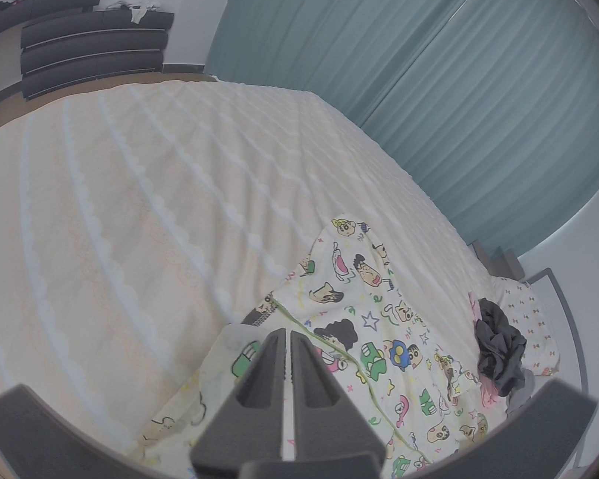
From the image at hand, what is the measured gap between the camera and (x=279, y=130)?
43.6cm

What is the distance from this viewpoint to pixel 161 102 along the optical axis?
281mm

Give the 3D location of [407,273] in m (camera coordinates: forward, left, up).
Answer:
(0.383, -0.232, -0.073)

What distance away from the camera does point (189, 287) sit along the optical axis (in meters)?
0.163

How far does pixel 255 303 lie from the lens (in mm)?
191

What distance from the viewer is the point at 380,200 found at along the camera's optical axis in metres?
0.507

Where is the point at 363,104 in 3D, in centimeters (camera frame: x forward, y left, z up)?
(111.0, -45.3, 91.6)

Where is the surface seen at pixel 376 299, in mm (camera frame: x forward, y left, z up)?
(284, -121, -94)

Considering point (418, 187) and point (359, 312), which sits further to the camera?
point (418, 187)

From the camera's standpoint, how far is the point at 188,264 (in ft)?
0.571

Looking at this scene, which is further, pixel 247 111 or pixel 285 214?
pixel 247 111

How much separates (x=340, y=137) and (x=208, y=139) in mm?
527

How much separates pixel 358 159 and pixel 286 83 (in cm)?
117.0

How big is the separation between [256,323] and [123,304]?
0.125 meters

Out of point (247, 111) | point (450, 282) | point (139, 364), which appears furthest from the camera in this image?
point (450, 282)

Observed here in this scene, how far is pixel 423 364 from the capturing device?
26.3cm

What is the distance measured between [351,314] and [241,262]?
15.3 cm

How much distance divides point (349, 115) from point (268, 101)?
0.908 metres

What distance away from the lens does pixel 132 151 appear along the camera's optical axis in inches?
7.75

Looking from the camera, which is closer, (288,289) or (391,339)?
(288,289)

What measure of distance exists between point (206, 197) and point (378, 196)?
1.473 ft

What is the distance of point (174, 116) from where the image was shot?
0.914ft

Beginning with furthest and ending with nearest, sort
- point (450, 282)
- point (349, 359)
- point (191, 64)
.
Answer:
point (191, 64) → point (450, 282) → point (349, 359)
